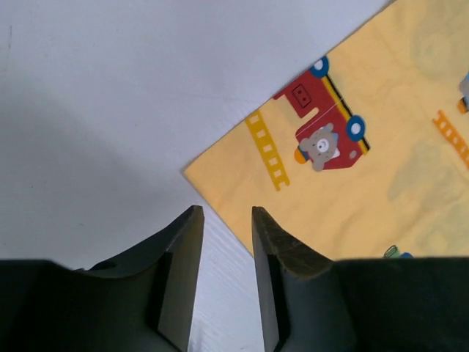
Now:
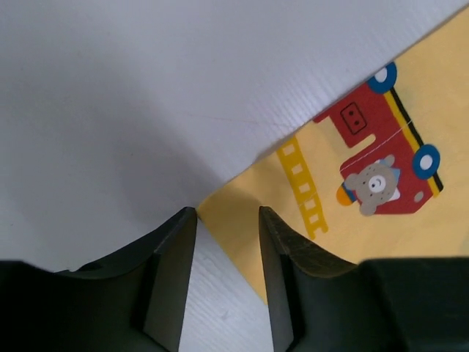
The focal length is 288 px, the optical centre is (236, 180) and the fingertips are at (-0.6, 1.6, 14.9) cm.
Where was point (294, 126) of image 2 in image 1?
[259, 102]
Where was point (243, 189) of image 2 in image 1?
[222, 151]
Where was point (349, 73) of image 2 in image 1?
[296, 63]
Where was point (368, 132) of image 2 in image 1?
[313, 106]
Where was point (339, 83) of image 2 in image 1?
[289, 70]
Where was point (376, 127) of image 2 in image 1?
[318, 102]
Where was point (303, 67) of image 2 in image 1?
[259, 57]
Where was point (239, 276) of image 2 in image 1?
[224, 226]
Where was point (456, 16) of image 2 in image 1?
[365, 24]
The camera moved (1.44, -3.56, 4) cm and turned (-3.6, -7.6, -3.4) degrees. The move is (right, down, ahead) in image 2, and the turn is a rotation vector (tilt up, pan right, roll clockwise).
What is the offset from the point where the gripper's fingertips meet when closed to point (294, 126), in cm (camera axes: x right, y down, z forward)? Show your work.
In image 1: (259, 102)
Lens distortion: small
With the camera's turn undone = (259, 102) rotated by (3.6, 7.6, 3.4) degrees = (304, 83)
Parallax in y = 83 − 126 = -43 px
Pixels from centre = 83 − 180 = -97 px
Depth = (focal length × move down − pixels from centre × move ahead) ÷ parallax = (288 × (-3.56) − (-97) × 4) ÷ (-43) = (-1025.28 − (-388)) ÷ (-43) = -637.28 ÷ (-43) = 14.8 cm
Right of the camera = (x − centre x) × depth ÷ focal length = (294 − 236) × 14.8 ÷ 288 = 3.0 cm
Down from the camera = (y − centre y) × depth ÷ focal length = (126 − 180) × 14.8 ÷ 288 = -2.8 cm
From the fingertips = (right, down, depth) − fingertips = (3.0, -2.8, 14.8) − (-0.6, 1.6, 14.9) = (3.6, -4.4, -0.1) cm
Would closing now pinch that exact spot? no
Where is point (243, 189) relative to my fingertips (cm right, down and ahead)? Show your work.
In image 1: (222, 151)
Lens distortion: small
With the camera's turn undone = (222, 151) rotated by (3.6, 7.6, 3.4) degrees = (263, 133)
Parallax in y = 133 − 189 = -56 px
Pixels from centre = 133 − 180 = -47 px
Depth = (focal length × move down − pixels from centre × move ahead) ÷ parallax = (288 × (-3.56) − (-47) × 4) ÷ (-56) = (-1025.28 − (-188)) ÷ (-56) = -837.28 ÷ (-56) = 15.0 cm
Right of the camera = (x − centre x) × depth ÷ focal length = (243 − 236) × 15.0 ÷ 288 = 0.4 cm
Down from the camera = (y − centre y) × depth ÷ focal length = (189 − 180) × 15.0 ÷ 288 = 0.5 cm
From the fingertips = (right, down, depth) − fingertips = (0.4, 0.5, 15.0) − (-0.6, 1.6, 14.9) = (1.0, -1.1, 0.1) cm
Would closing now pinch that exact spot? maybe
